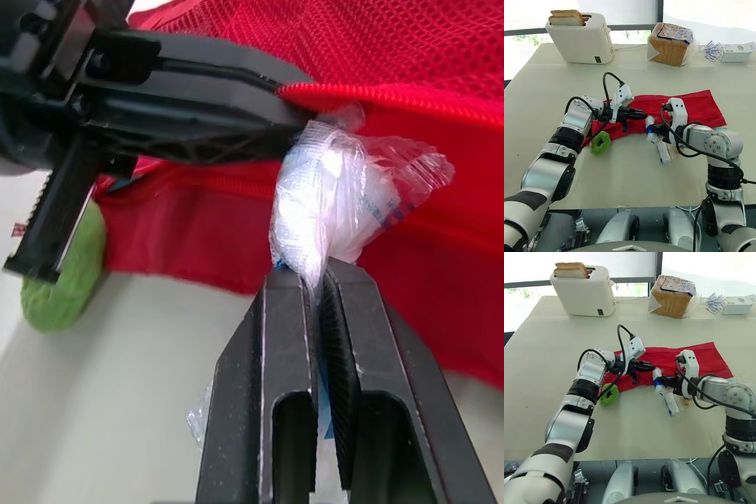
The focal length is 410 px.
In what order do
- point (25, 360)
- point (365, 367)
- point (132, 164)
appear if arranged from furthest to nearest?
1. point (25, 360)
2. point (132, 164)
3. point (365, 367)

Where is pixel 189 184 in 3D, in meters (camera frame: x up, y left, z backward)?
(0.034, 0.031, -0.202)

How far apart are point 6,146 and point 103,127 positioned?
0.033m

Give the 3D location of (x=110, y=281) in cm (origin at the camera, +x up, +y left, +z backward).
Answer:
(-1.6, 7.7, -22.5)

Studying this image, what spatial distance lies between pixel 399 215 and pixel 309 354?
5.5cm

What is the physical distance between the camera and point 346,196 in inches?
3.76

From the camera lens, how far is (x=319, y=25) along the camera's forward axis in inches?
6.38

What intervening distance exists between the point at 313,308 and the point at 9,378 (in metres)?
0.241

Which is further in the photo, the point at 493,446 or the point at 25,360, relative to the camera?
the point at 25,360

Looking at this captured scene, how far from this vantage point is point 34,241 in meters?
0.127

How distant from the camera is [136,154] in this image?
13.3 cm

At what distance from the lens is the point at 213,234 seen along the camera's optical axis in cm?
18.8

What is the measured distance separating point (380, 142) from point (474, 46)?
0.049 meters

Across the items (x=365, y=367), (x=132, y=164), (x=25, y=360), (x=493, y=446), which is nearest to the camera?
(x=365, y=367)

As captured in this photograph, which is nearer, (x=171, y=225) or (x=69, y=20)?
(x=69, y=20)

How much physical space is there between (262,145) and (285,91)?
16 mm

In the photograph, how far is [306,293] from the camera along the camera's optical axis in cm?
7.6

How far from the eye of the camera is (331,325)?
0.072 m

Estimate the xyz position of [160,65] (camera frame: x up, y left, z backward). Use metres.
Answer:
(0.051, 0.025, -0.111)

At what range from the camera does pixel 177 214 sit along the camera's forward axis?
20.3 centimetres

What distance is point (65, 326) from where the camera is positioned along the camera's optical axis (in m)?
0.232

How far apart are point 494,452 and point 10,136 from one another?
0.161 metres

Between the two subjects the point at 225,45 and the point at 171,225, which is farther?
the point at 171,225
